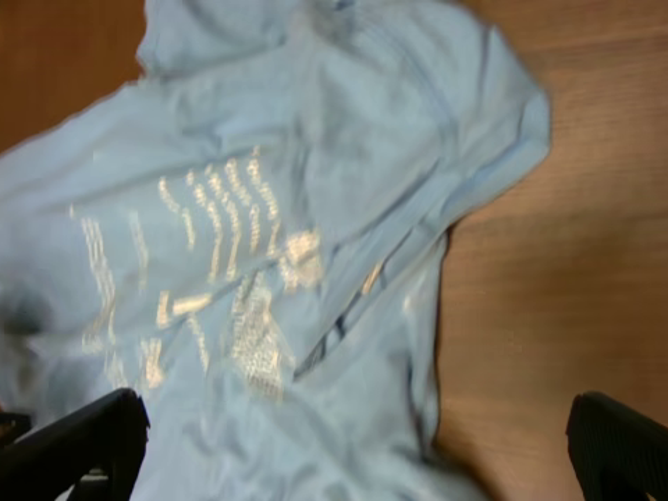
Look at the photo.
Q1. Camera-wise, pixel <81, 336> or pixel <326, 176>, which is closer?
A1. Pixel <326, 176>

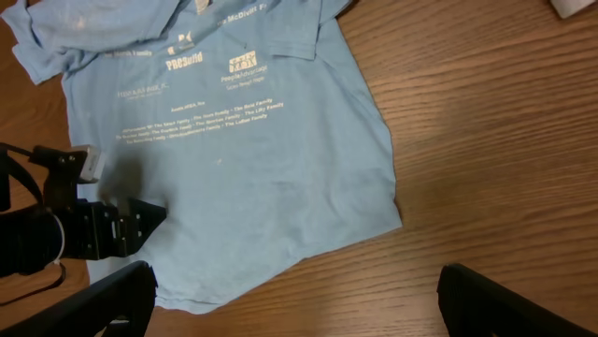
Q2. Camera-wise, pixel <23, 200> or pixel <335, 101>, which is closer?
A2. Pixel <335, 101>

